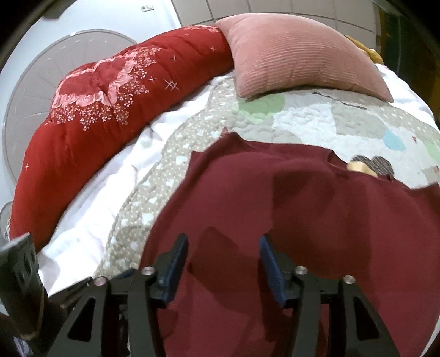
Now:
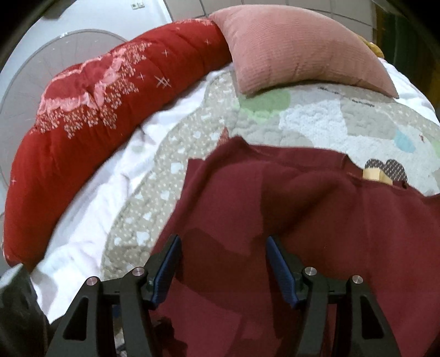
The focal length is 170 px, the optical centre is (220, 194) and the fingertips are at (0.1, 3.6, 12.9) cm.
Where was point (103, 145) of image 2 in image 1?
[115, 139]
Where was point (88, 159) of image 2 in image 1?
[100, 151]
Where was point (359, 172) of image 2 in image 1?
[343, 165]
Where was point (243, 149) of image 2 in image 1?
[237, 144]
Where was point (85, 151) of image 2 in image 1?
[98, 143]
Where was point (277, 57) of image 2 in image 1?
[274, 64]
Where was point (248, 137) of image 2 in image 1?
[245, 135]
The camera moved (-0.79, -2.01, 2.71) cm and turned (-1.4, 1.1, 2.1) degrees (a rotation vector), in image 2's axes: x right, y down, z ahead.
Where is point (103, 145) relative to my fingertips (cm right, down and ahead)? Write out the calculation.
In image 1: (115, 139)
Lens distortion: too large to triangulate
Estimated depth ≈ 23.7 cm
Right of the camera ≈ -20.7 cm
Down from the camera ≈ -8.8 cm
From the fingertips = (right, down, depth) − fingertips = (-20.7, -8.8, 23.7) − (0.1, 3.6, 12.9) = (-20.8, -12.4, 10.8) cm
Is that point where the fingertips would close? no
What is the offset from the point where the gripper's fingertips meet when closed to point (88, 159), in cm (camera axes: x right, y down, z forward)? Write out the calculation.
In image 1: (100, 151)
Lens distortion: too large to triangulate
Estimated depth ≈ 22.6 cm
Right of the camera ≈ -23.1 cm
Down from the camera ≈ -6.2 cm
From the fingertips = (right, down, depth) − fingertips = (-23.1, -6.2, 22.6) − (0.1, 3.6, 12.9) = (-23.2, -9.8, 9.7) cm
Is that point where the fingertips would close? no
